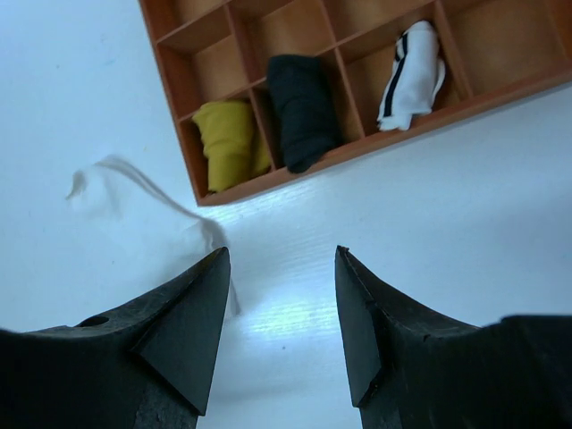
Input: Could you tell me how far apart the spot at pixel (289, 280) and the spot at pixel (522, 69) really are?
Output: about 0.283 meters
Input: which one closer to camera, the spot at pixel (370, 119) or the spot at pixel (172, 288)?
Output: the spot at pixel (172, 288)
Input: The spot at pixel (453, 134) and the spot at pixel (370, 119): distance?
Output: about 0.074 meters
